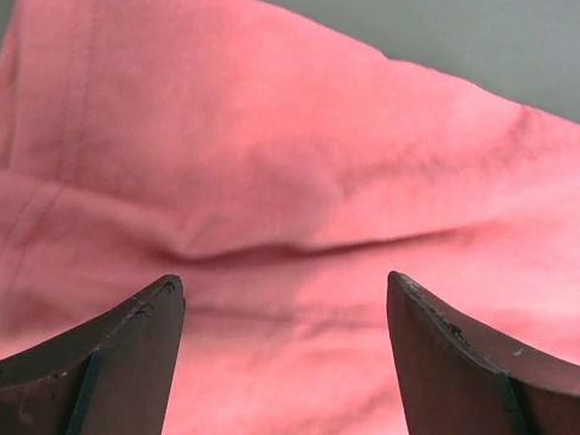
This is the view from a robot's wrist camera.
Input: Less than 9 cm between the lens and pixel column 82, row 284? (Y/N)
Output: N
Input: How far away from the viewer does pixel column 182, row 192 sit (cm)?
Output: 17.3 cm
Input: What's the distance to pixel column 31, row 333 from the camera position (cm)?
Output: 14.5 cm
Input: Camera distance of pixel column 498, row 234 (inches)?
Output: 8.5 in
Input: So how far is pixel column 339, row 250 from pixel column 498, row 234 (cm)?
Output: 8.1 cm
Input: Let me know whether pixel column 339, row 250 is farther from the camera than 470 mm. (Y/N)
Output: N
